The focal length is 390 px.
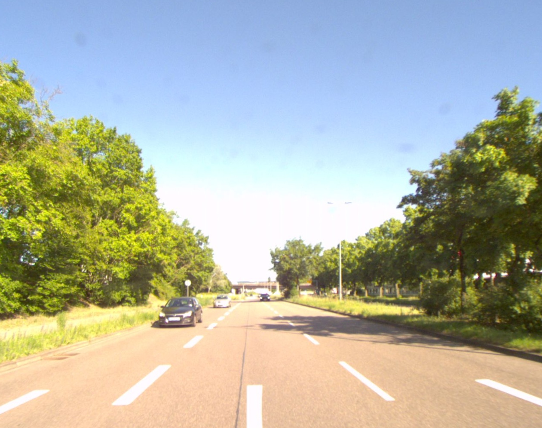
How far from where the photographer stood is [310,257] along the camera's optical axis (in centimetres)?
6244

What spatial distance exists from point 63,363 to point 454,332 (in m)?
11.1

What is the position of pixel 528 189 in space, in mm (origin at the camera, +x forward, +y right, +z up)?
(9061, 5489, 439)

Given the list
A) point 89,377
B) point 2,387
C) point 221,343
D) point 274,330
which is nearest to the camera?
point 2,387

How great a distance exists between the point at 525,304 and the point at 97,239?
20.7 metres

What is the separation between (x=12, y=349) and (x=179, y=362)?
4442mm

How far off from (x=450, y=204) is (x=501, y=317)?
204 inches

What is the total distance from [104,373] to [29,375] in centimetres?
158

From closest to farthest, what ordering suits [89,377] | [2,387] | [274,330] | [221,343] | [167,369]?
[2,387]
[89,377]
[167,369]
[221,343]
[274,330]

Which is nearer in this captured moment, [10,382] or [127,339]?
[10,382]

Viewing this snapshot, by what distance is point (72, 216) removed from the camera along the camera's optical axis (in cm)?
2050

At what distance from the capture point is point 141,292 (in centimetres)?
3353

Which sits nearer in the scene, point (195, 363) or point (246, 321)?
point (195, 363)

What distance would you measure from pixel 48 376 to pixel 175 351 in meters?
3.80

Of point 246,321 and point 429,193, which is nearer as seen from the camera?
point 429,193

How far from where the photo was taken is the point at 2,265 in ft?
49.9

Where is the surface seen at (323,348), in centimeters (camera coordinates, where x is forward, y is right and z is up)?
(1048, 143, -373)

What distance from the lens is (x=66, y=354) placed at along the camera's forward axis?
33.5 ft

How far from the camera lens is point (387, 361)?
332 inches

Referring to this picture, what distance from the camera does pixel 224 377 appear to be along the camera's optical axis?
7.17 m

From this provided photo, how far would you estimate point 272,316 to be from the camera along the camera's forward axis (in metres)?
23.6

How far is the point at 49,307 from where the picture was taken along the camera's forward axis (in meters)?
18.8

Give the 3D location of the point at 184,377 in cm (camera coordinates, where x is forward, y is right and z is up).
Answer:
(729, -176, -326)
